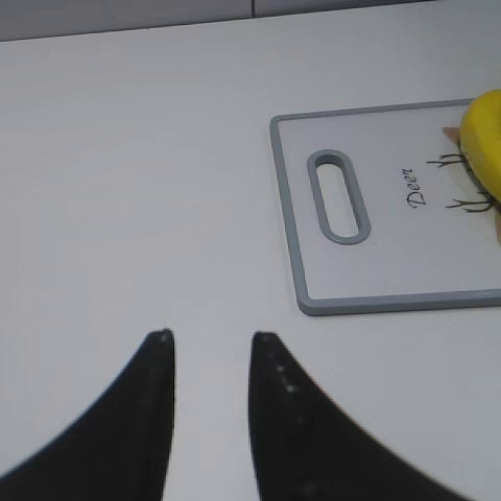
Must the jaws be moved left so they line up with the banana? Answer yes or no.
no
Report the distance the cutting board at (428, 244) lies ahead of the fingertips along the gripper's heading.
0.271 m
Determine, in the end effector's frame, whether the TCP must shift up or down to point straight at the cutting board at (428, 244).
down
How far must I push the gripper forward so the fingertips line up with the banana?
0.298 m
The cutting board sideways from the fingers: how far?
right: 0.173 m
